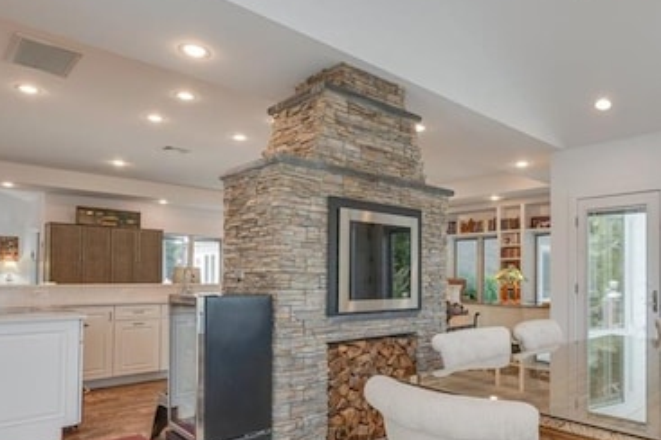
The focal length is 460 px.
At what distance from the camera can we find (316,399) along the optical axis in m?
3.13

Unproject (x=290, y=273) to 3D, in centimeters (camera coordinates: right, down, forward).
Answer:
(-23, 37, 311)

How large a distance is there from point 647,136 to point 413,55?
286cm

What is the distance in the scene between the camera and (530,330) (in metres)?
2.93

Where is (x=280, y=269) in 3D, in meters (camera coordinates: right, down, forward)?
(-0.29, 0.34, 3.09)

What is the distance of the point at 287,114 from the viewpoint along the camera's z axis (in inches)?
151

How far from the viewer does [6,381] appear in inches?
141

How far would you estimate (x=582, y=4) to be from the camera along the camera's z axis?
3497 millimetres

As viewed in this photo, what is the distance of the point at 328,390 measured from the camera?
323cm

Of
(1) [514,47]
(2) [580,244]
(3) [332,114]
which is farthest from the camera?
(2) [580,244]

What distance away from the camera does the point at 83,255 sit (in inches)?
318

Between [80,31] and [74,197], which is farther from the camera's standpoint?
[74,197]

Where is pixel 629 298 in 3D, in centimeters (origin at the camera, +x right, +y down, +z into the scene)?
(330, 85, 453)

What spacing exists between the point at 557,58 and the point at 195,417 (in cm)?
405

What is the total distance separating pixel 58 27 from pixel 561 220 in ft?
15.9

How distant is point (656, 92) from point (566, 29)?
114 centimetres

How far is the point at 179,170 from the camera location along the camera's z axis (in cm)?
761

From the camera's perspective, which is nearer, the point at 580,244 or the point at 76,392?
the point at 76,392

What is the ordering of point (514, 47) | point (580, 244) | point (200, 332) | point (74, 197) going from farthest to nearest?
point (74, 197) → point (580, 244) → point (514, 47) → point (200, 332)

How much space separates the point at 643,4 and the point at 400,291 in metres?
2.87

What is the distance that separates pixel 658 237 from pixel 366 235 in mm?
3217

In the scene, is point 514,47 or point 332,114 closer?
point 332,114

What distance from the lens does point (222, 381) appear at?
2.84m
